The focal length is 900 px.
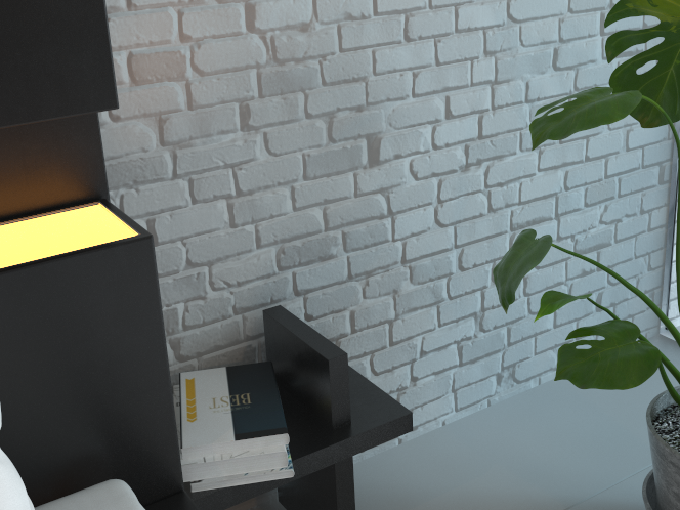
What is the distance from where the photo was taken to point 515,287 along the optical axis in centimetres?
147

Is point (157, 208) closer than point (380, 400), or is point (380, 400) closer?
point (157, 208)

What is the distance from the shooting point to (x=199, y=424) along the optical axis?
157 centimetres

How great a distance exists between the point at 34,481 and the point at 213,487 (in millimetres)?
305

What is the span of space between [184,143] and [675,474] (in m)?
1.04

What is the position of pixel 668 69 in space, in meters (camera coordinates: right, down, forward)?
(0.61, -0.35, 1.66)

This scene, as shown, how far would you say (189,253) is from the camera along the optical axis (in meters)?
1.69

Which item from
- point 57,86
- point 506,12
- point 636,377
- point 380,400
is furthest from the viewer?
point 506,12

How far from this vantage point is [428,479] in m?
2.01

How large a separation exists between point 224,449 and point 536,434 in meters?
0.91

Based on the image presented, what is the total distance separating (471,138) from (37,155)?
957 millimetres

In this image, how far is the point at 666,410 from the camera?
5.81ft

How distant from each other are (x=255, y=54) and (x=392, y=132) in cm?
36

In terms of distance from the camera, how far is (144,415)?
139 cm

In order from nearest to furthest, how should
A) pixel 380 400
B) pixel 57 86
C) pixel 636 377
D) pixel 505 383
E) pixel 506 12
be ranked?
pixel 57 86 < pixel 636 377 < pixel 380 400 < pixel 506 12 < pixel 505 383

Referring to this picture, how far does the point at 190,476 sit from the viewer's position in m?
1.51

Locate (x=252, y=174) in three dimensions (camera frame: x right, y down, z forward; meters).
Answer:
(-0.17, -0.15, 1.71)

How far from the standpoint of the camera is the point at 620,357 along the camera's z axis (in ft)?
5.29

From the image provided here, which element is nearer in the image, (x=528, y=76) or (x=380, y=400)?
(x=380, y=400)

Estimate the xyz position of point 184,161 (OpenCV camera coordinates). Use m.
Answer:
(-0.28, -0.17, 1.62)

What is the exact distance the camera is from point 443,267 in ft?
6.71

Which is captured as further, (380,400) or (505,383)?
(505,383)

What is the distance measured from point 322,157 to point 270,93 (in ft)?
0.58
